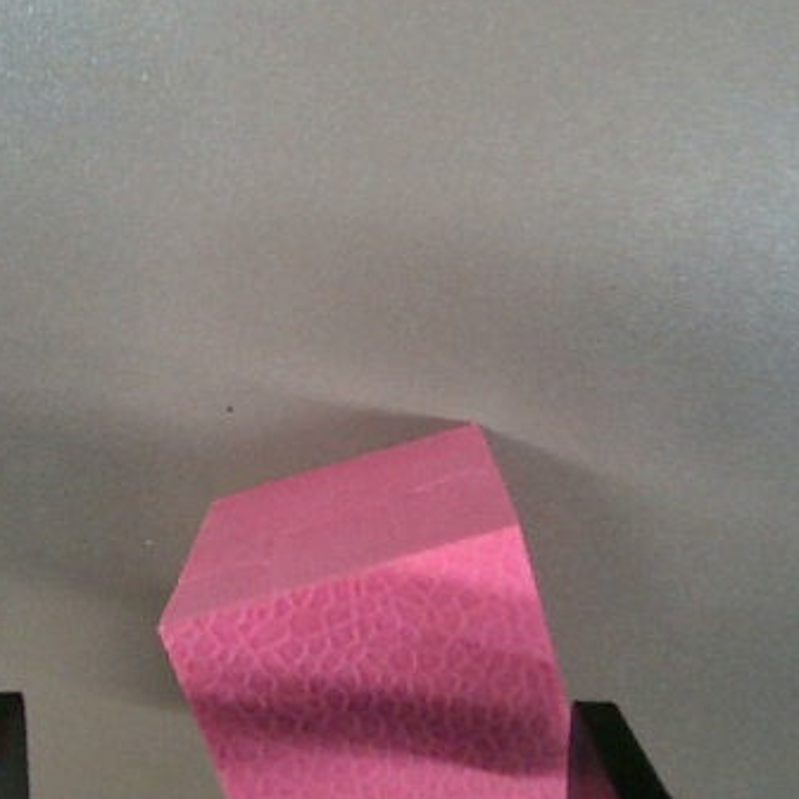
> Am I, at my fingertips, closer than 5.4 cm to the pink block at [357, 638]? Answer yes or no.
Yes
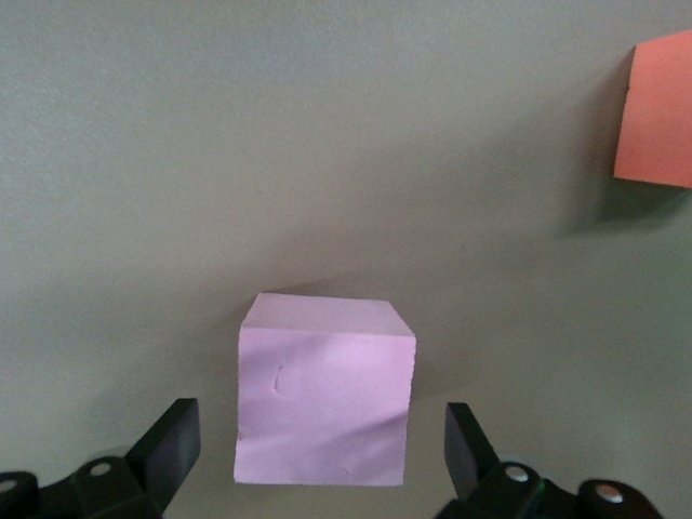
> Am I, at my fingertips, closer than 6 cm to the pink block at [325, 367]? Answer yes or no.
Yes
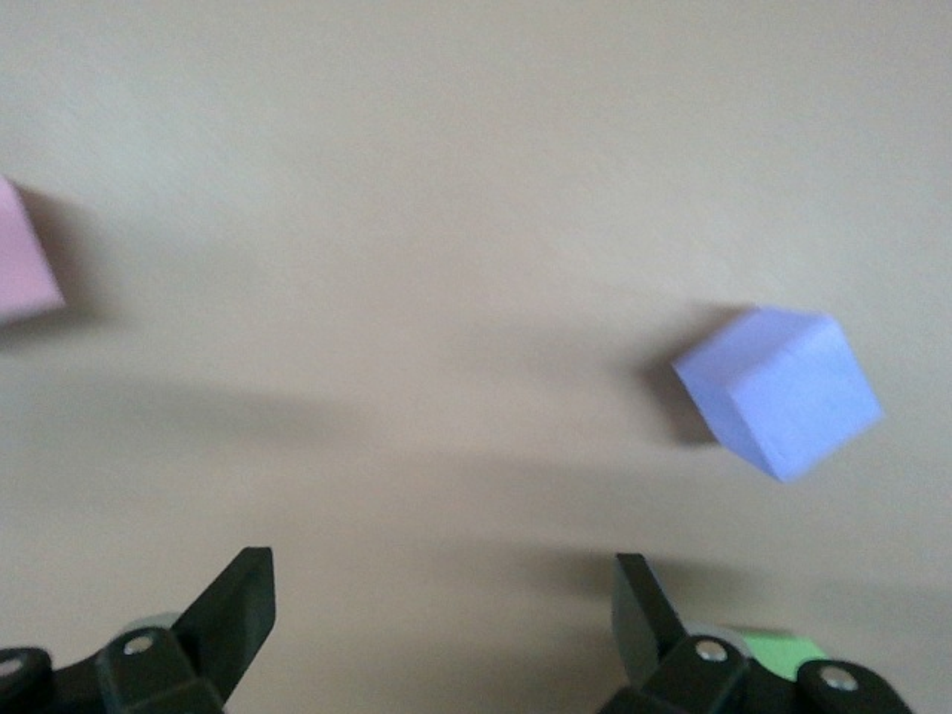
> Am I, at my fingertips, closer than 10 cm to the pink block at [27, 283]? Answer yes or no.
No
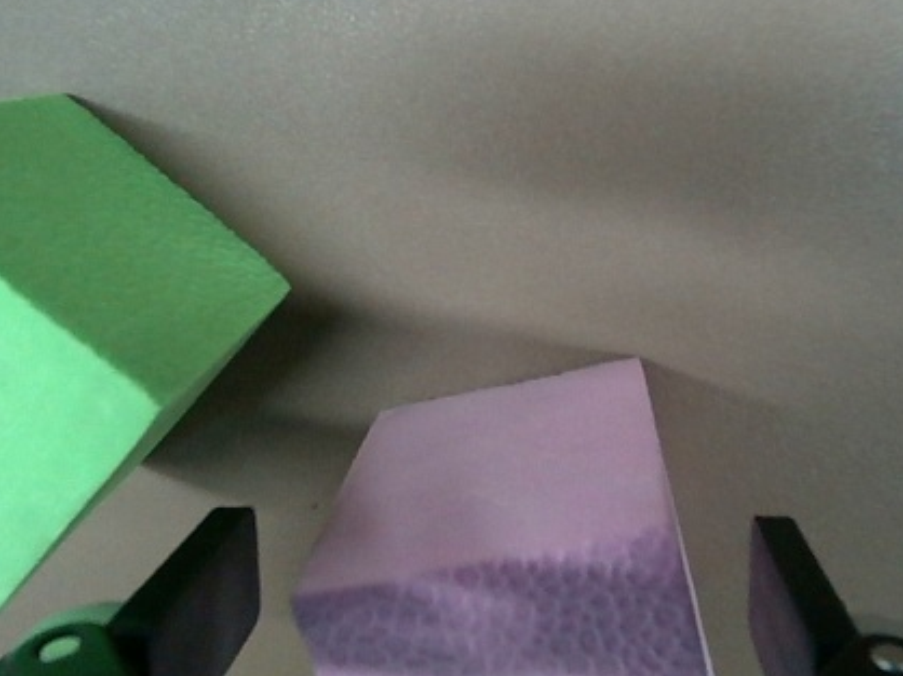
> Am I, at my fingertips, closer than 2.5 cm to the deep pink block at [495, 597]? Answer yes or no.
No
